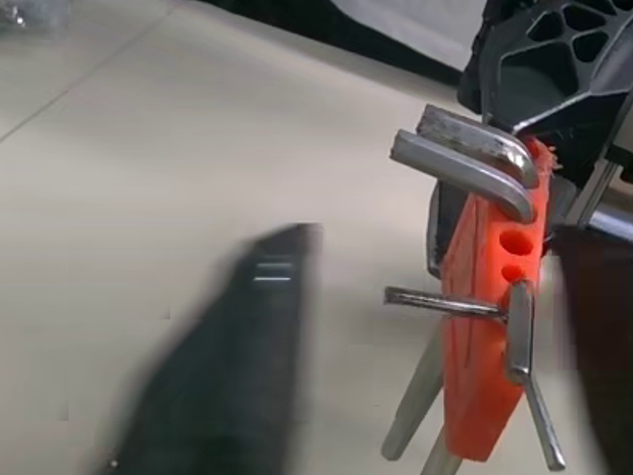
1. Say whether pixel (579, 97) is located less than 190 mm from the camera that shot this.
yes
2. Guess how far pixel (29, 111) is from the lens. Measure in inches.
16.1 in
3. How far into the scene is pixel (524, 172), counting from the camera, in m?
0.087 m
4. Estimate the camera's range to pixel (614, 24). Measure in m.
0.125 m
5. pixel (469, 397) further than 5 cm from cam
yes
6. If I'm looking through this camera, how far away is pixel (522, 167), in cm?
8.7 cm
